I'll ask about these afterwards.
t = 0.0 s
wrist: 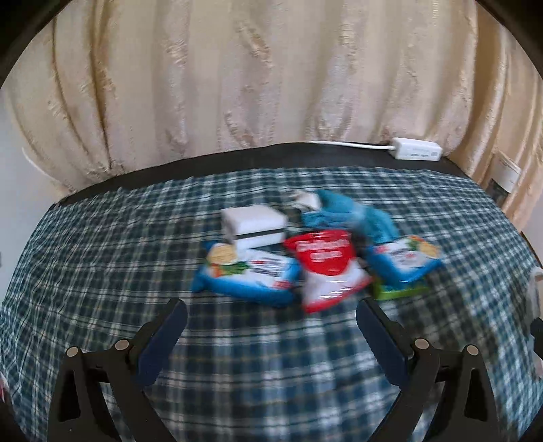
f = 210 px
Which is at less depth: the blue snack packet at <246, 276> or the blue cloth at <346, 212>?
The blue snack packet.
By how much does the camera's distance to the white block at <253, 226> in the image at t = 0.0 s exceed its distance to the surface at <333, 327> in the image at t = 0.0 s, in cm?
2.8 cm.
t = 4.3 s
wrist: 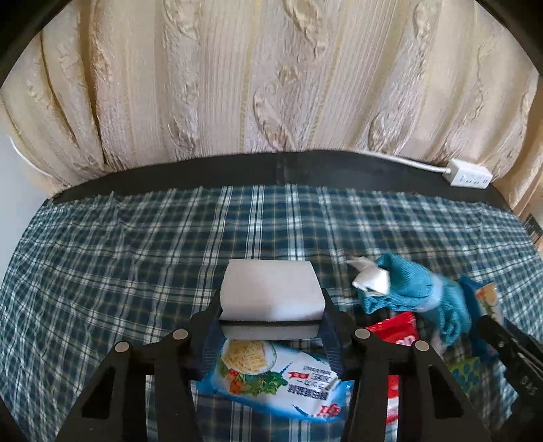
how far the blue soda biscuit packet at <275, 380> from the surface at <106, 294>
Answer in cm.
17.3 cm.
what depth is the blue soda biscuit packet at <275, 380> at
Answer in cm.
10.0 cm.
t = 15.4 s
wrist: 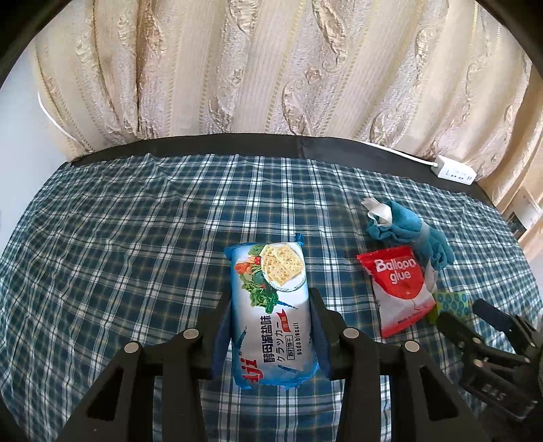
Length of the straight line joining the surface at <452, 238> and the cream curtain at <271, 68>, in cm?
37.4 cm.
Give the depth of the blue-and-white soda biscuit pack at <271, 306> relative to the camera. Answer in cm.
10.2 cm.
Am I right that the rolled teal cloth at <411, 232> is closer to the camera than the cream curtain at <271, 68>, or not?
Yes.
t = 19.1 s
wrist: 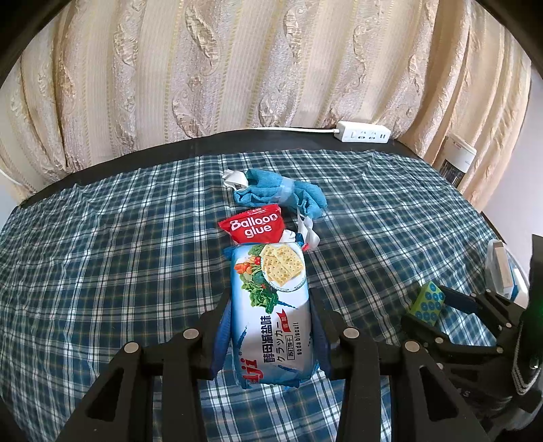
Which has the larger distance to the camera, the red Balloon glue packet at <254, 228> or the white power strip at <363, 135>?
The white power strip.
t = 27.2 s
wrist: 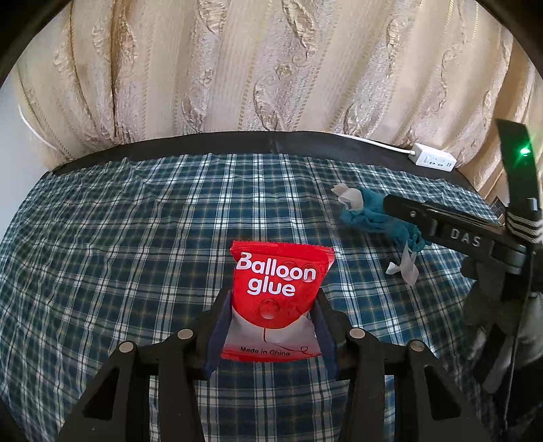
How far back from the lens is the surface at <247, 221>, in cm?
21.1 cm.
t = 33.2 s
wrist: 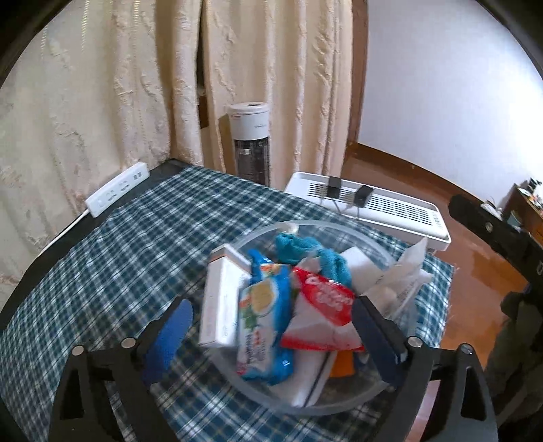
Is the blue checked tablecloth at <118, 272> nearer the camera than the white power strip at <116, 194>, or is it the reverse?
The blue checked tablecloth.
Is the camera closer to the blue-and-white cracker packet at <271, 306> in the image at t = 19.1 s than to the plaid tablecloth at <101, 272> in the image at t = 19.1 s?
Yes.
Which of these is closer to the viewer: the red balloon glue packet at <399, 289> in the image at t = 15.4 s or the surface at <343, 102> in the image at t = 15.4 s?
The red balloon glue packet at <399, 289> in the image at t = 15.4 s.
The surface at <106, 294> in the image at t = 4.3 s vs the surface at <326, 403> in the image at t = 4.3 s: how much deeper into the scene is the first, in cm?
6.1 cm.
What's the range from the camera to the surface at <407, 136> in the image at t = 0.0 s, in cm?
38.7 cm.
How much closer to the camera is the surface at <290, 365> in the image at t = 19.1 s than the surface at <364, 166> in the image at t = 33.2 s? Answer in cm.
209.8 cm.
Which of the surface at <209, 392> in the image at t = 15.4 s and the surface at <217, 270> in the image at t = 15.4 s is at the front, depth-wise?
The surface at <209, 392> in the image at t = 15.4 s.
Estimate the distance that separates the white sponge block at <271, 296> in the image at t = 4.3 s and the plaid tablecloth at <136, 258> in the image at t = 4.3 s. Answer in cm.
15.9 cm.
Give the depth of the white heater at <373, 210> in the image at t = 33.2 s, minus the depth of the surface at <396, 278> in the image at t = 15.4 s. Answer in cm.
39.9 cm.
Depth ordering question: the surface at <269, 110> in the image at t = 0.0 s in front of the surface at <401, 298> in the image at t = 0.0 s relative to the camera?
No.
